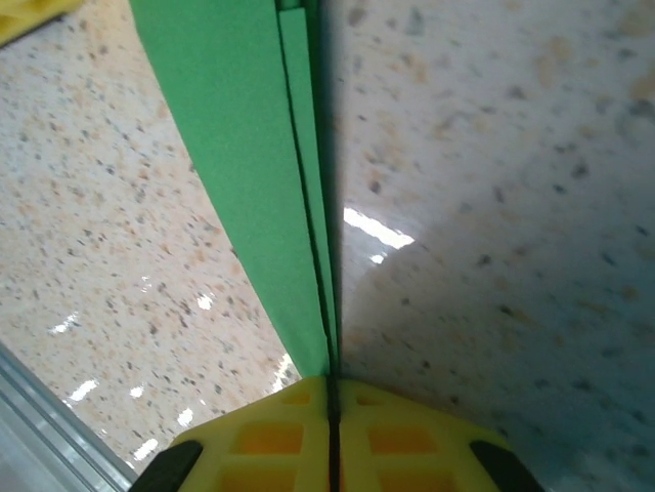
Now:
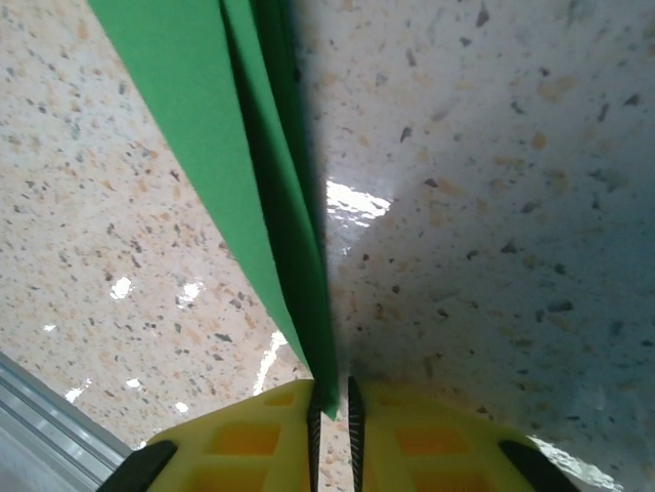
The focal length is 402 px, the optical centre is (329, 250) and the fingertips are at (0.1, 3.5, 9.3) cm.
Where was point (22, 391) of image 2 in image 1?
[25, 389]
